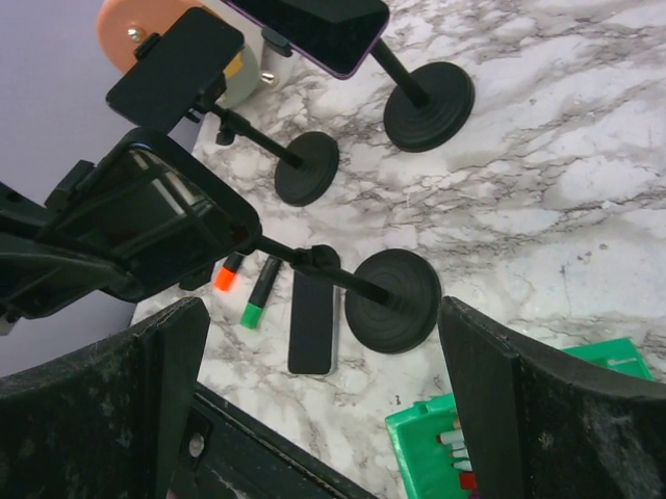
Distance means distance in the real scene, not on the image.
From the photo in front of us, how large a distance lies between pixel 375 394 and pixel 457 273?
150 mm

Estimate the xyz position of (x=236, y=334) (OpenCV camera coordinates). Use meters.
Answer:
(-0.142, 0.117, 0.582)

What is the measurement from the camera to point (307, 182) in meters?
0.557

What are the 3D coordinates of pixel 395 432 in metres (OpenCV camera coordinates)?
(0.046, 0.139, 0.312)

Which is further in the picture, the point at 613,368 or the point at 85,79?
the point at 85,79

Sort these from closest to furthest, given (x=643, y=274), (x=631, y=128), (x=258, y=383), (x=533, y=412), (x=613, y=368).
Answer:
1. (x=533, y=412)
2. (x=613, y=368)
3. (x=643, y=274)
4. (x=631, y=128)
5. (x=258, y=383)

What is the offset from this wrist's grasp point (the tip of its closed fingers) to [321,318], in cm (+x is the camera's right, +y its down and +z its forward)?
(-1.2, 5.9, 33.5)

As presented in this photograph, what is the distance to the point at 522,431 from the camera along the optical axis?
0.081 meters

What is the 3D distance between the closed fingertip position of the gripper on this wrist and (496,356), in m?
0.070

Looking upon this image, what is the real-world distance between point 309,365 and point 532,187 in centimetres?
30.4

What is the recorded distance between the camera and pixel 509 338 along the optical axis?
3.87 inches

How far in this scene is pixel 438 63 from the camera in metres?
0.479

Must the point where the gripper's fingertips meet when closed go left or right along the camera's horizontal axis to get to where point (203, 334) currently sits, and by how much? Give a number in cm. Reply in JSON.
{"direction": "left", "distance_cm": 4.1}

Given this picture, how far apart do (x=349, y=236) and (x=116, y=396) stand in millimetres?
427

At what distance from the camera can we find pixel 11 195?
0.254 meters

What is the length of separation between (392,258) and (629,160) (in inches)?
9.02

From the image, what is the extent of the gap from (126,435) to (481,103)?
45.7 cm

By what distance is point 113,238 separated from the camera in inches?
9.19

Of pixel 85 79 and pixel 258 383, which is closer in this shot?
pixel 258 383

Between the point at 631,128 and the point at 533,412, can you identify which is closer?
the point at 533,412

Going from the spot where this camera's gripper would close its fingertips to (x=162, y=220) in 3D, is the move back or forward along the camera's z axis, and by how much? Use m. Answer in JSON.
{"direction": "forward", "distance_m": 0.075}

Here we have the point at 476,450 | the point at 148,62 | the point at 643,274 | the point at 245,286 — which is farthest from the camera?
the point at 245,286

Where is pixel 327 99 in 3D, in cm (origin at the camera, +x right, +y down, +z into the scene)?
(-1.3, -23.0, 61.0)

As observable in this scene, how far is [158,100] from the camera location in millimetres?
396

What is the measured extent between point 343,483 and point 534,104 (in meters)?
0.433

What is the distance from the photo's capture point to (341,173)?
1.791 ft

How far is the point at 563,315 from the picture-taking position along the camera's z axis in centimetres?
33.8
